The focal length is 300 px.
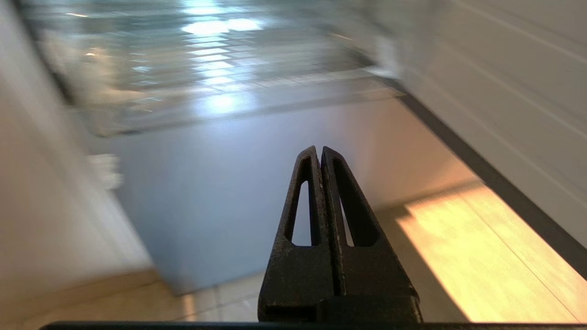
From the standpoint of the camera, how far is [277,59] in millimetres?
602

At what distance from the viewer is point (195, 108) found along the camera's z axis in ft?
1.838

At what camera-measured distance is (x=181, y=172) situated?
59.9cm

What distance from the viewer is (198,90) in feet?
1.869

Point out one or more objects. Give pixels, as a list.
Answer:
- fridge drawer [219,68]

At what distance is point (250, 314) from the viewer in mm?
973

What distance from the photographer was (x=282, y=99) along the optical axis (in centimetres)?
59.6

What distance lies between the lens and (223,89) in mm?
577

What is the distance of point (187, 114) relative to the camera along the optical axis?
56.2 cm
